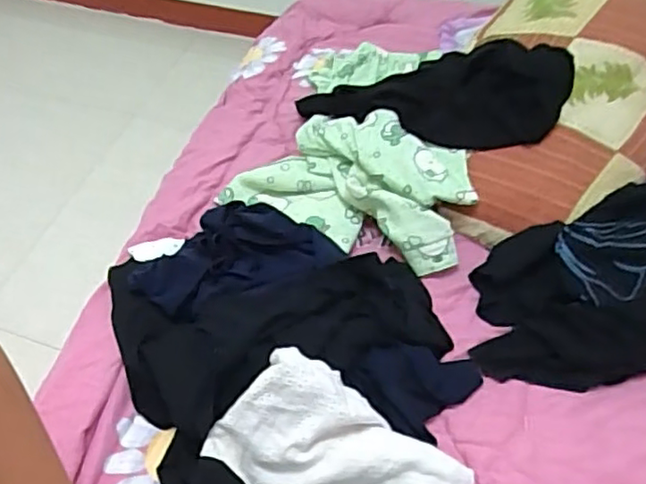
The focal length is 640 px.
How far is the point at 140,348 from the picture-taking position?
737 millimetres

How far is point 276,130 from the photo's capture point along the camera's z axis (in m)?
1.086

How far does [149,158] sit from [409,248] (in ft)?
3.818

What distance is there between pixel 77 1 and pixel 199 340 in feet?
6.450

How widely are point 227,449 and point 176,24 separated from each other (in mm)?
1860

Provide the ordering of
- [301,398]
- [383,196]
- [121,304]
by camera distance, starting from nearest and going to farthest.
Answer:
[301,398]
[121,304]
[383,196]

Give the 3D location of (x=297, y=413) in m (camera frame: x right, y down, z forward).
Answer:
(-0.026, 0.169, 0.631)

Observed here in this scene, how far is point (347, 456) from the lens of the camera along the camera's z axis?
64.8 cm

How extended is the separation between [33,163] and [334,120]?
1212mm

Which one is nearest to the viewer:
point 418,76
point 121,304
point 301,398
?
point 301,398

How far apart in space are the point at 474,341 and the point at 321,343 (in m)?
0.234

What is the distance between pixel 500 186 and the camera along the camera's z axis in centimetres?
91.3

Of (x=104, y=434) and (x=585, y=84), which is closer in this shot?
(x=104, y=434)

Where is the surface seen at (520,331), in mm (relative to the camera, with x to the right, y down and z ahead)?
(239, 112, 830)

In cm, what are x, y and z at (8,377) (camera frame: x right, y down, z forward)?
(-19.0, 8.2, 36.3)

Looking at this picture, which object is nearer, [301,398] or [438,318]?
[301,398]

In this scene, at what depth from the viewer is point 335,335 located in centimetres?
71.3

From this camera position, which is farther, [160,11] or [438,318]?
[160,11]

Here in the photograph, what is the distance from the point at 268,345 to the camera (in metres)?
0.668

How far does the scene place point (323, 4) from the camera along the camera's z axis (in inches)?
51.52

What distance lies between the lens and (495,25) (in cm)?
107.8

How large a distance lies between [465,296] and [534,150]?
0.218 m

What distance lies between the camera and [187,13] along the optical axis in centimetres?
208.9
